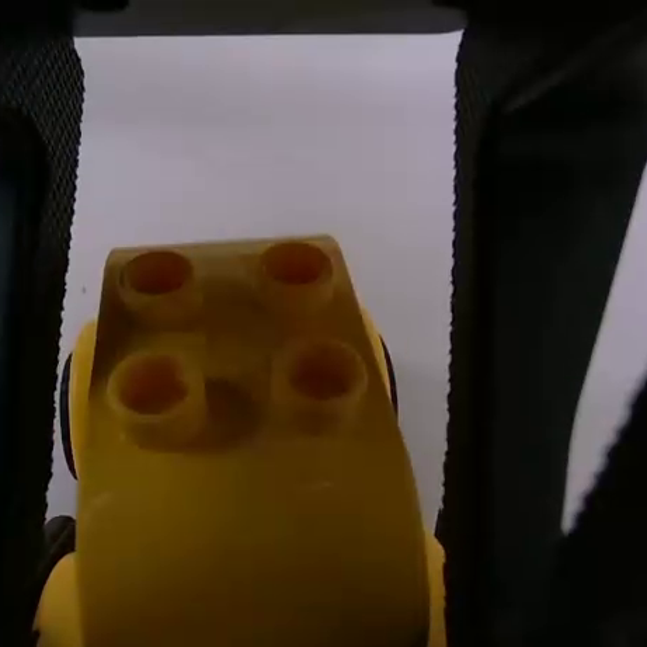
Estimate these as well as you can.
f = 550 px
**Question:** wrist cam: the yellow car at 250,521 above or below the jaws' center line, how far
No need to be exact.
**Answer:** up: 3 cm

